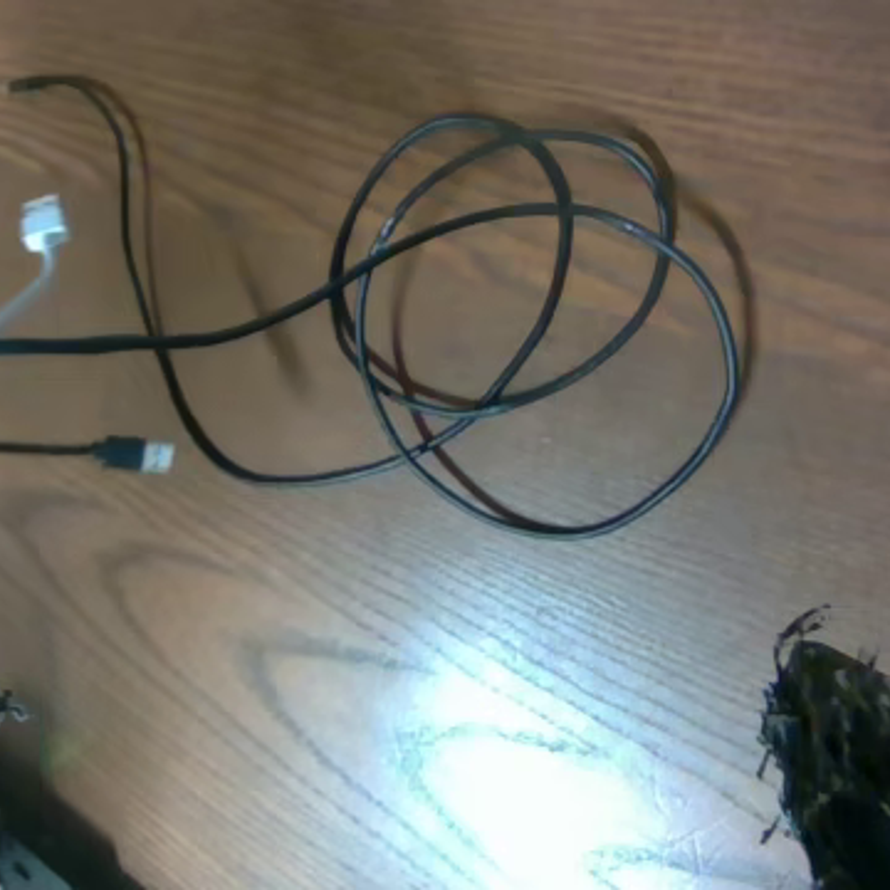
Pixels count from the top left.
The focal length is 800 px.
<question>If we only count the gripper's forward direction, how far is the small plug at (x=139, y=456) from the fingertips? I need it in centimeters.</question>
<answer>For the fingertips to be even with the small plug at (x=139, y=456), the arm must advance 35 cm.</answer>
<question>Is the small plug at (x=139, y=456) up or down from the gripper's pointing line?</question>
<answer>For pointing at the small plug at (x=139, y=456), the required vertical shift in the end effector's frame is down.</answer>
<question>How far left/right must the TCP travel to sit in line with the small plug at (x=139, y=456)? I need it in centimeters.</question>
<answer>I need to move sideways to line up with the small plug at (x=139, y=456), and the move is 12 cm left.</answer>
